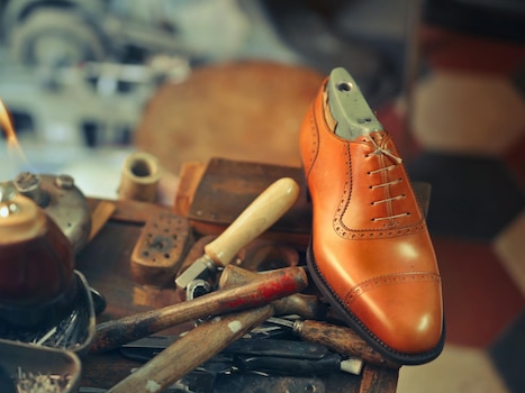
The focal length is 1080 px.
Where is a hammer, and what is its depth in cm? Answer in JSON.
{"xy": [200, 308], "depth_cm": 87.3}
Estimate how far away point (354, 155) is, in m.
0.91
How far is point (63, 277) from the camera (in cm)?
80.6
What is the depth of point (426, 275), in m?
0.87
